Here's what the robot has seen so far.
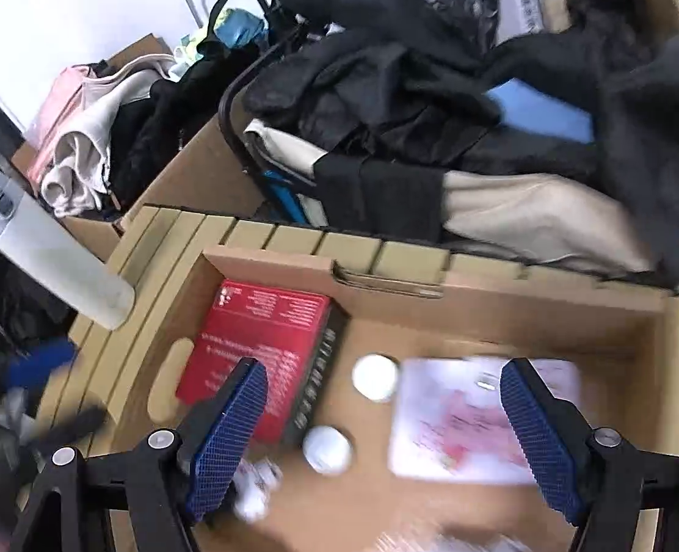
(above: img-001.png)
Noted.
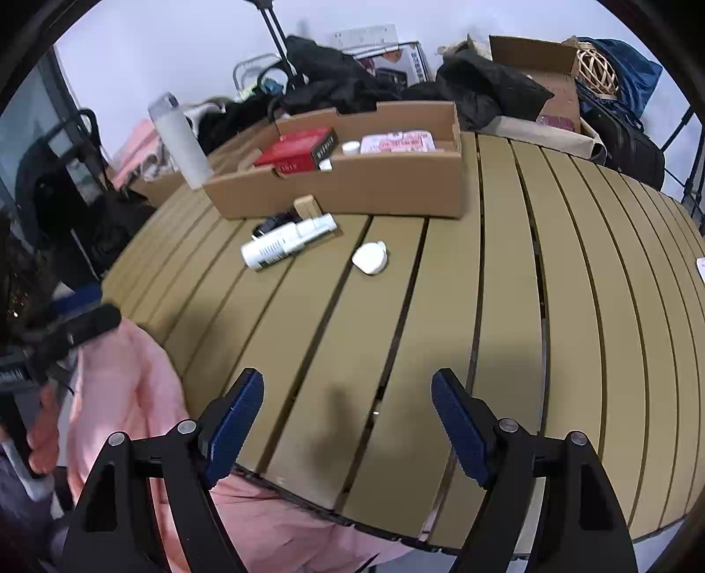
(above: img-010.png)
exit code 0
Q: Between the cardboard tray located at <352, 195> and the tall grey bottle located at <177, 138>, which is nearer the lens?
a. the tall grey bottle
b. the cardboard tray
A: b
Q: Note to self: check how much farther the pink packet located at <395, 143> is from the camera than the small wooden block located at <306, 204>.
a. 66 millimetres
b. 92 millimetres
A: a
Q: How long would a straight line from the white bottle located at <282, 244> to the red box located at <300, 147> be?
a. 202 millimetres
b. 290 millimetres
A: a
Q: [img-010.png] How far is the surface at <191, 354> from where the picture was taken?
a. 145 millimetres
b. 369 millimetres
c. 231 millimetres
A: c
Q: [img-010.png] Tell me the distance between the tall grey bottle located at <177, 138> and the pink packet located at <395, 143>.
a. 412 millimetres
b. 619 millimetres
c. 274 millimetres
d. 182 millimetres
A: a
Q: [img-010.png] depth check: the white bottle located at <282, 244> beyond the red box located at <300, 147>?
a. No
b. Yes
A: a
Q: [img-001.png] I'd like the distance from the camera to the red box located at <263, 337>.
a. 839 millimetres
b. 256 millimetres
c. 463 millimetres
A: b
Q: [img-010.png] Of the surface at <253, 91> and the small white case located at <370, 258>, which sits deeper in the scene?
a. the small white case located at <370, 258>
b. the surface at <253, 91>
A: b
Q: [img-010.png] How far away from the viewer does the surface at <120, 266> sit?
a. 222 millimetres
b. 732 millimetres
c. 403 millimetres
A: c
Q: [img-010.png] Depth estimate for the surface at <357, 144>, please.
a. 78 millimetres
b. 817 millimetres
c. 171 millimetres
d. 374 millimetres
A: d
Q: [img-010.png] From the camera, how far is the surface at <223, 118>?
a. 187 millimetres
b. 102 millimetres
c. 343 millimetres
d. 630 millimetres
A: d
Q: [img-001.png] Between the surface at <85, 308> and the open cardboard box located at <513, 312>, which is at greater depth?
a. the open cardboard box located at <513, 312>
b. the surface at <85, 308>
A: b
